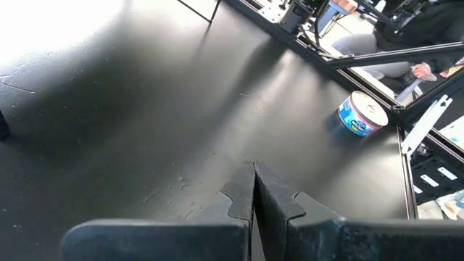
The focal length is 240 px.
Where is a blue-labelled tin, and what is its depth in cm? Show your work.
Pixel: (362, 114)
Opposite edges: (346, 99), (376, 129)
Span in pixels = sqrt((376 - 346)**2 + (129 - 99)**2) = 42 px
Actual span ~ 7.6 cm
Depth = focal length * actual span / span in pixels = 240 * 7.6 / 42 = 43.4 cm
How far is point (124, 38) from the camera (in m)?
0.342
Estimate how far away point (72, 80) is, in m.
0.265
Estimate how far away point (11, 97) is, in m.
0.226
